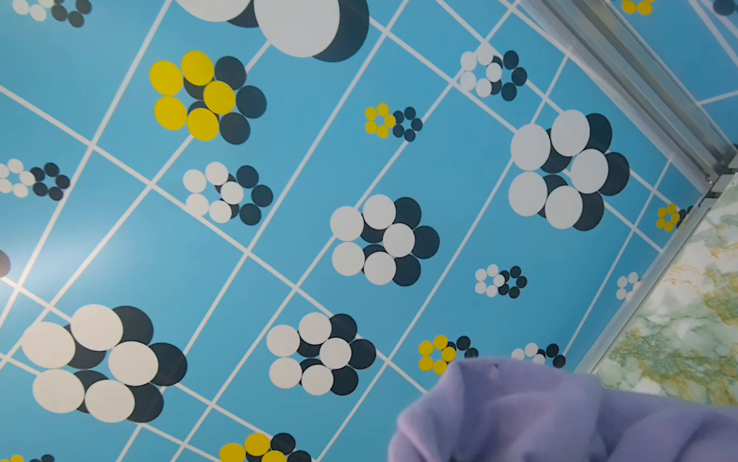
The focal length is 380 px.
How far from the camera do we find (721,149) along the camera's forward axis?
1.231 ft

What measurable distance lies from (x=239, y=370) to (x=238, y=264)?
0.371 ft

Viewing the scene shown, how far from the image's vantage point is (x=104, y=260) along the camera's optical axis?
1.360 feet

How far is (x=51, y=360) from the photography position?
0.427 metres

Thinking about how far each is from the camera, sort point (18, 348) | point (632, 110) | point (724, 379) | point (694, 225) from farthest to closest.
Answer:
point (18, 348) > point (632, 110) > point (694, 225) > point (724, 379)

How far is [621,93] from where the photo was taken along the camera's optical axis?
39.5 centimetres

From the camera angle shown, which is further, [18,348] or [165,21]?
[18,348]

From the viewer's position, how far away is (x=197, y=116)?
400 mm

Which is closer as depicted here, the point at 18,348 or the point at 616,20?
the point at 616,20

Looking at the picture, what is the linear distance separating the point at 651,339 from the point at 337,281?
32.1 cm

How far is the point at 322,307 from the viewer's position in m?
0.427

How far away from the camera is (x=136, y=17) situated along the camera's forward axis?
0.388m

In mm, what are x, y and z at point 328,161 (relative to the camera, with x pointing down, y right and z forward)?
(-65, -38, 407)

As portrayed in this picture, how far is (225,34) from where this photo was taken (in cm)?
39.1

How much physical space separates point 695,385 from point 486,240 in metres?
0.228

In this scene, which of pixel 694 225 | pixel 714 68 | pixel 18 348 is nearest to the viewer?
pixel 714 68

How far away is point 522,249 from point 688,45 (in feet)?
0.778

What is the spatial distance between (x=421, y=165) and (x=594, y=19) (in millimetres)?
216

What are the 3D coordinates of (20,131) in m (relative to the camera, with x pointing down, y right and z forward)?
(-0.080, -0.308, 0.398)

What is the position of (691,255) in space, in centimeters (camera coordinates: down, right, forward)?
(2.2, 31.8, 33.2)

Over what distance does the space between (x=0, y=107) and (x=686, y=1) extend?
0.601m

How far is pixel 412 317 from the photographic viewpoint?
430mm
